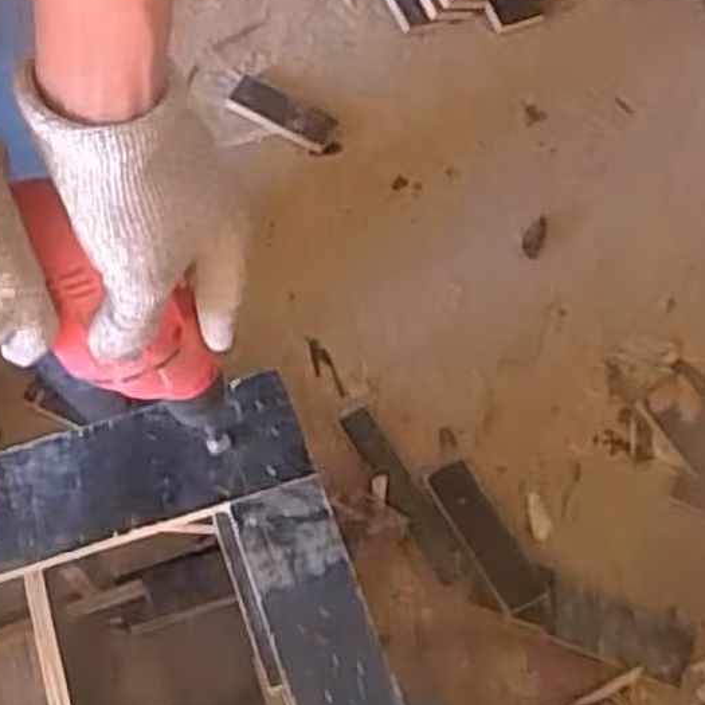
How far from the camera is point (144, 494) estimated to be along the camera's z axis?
0.63 metres

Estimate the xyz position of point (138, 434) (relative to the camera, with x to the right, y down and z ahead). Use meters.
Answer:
(-0.143, 0.055, 0.650)

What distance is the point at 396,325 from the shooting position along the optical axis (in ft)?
3.82

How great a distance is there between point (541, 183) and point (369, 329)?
29.5 cm

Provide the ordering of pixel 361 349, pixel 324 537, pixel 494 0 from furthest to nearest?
pixel 494 0 → pixel 361 349 → pixel 324 537

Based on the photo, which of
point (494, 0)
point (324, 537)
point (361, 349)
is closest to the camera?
point (324, 537)

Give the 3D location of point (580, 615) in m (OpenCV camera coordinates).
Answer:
(0.227, 0.268, 1.040)

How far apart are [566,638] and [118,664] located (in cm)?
50.2

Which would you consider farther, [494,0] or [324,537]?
[494,0]

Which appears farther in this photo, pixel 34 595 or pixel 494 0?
pixel 494 0

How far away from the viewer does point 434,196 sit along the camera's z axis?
125.0cm

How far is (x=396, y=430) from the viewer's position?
1106 mm

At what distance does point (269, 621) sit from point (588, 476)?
0.59 metres

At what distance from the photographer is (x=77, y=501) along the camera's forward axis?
62.7cm

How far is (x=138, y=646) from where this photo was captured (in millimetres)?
725

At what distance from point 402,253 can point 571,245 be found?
20.0 cm

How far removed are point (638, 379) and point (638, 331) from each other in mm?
61

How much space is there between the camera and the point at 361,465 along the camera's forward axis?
3.560ft

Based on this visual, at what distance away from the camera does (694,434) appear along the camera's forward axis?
1.14m

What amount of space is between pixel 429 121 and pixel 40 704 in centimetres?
86.6

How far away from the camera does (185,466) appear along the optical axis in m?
0.64

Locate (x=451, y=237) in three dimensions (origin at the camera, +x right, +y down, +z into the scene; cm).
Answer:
(11.4, -13.7, 122.7)
